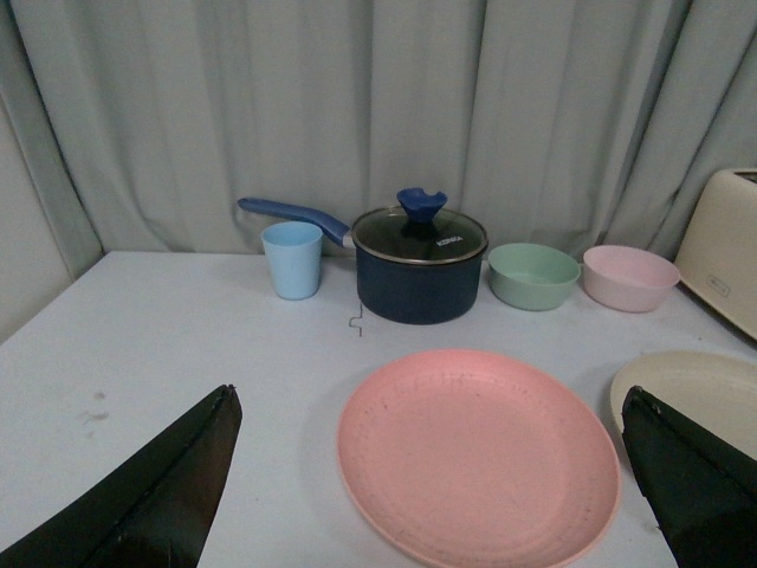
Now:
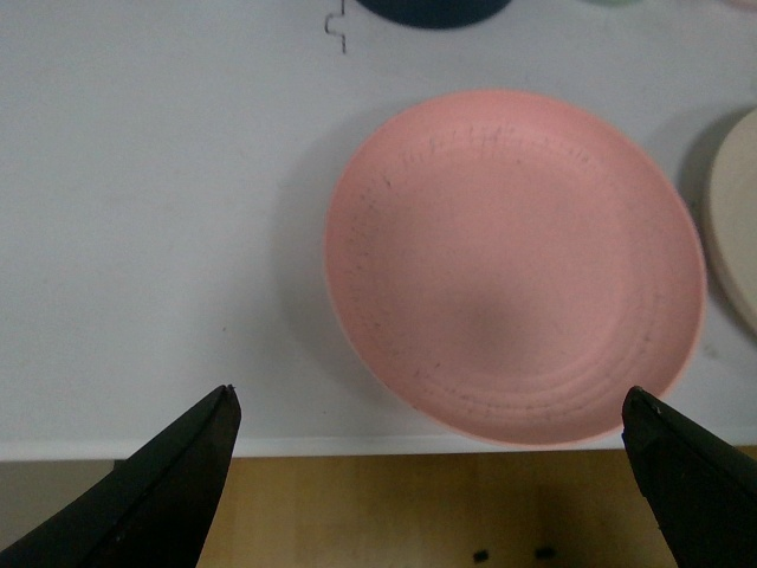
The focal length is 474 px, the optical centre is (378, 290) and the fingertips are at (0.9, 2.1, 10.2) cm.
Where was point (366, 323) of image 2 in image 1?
[365, 493]
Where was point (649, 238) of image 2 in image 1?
[579, 441]
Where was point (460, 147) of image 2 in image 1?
[436, 386]
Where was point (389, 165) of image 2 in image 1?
[386, 394]
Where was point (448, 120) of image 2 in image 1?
[427, 367]
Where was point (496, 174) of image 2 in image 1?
[462, 402]
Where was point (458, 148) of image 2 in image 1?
[434, 386]
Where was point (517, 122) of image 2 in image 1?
[474, 369]
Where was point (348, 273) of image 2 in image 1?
[354, 459]
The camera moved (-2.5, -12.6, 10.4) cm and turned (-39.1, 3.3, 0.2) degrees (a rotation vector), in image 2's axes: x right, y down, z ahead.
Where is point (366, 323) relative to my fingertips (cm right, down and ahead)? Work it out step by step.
Match in image 1: (365, 493)
Lens distortion: small
With the camera's turn undone = (365, 493) rotated by (39.1, -3.3, -0.2) degrees = (338, 155)
Parallax in y = 155 − 323 = -168 px
Pixels from centre = 155 − 290 = -135 px
Depth = (focal length × move down − pixels from centre × move ahead) / parallax = (474 × (-12.6) − (-135) × 10.4) / (-168) = (-5972.4 − (-1404)) / (-168) = -4568.4 / (-168) = 27.2 cm
Right of the camera = (x − centre x) × depth / focal length = (366 − 378) × 27.2 / 474 = -0.7 cm
Down from the camera = (y − centre y) × depth / focal length = (323 − 290) × 27.2 / 474 = 1.9 cm
Offset = (right, down, depth) − fingertips = (-0.7, 1.9, 27.2) − (0.9, 2.1, 10.2) = (-1.6, -0.2, 17.0) cm
Would closing now pinch that exact spot? no
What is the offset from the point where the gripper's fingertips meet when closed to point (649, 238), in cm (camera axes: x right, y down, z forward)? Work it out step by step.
Match in image 1: (579, 441)
Lens distortion: small
With the camera's turn undone = (579, 441) rotated by (39.1, -3.3, -0.2) degrees = (551, 104)
Parallax in y = 104 − 238 = -134 px
Pixels from centre = 104 − 290 = -186 px
Depth = (focal length × move down − pixels from centre × move ahead) / parallax = (474 × (-12.6) − (-186) × 10.4) / (-134) = (-5972.4 − (-1934.4)) / (-134) = -4038 / (-134) = 30.1 cm
Right of the camera ≈ 17.5 cm
Down from the camera ≈ -3.4 cm
Offset = (right, down, depth) − fingertips = (17.5, -3.4, 30.1) − (0.9, 2.1, 10.2) = (16.6, -5.5, 19.9) cm
Would closing now pinch that exact spot? no
